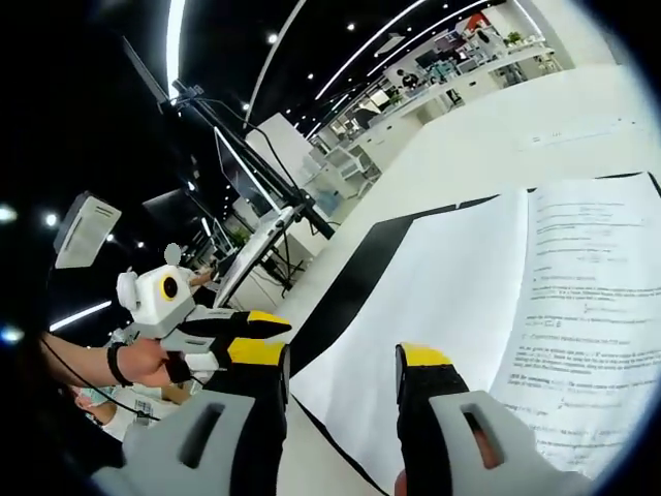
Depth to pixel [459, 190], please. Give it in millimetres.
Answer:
About 288 millimetres
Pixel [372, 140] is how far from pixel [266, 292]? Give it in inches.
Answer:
About 85.5 inches
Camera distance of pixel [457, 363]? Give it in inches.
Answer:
About 4.9 inches
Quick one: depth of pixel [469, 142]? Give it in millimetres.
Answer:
About 377 millimetres
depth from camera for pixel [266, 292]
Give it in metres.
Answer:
About 1.600 metres
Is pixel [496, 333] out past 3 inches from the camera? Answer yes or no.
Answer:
Yes
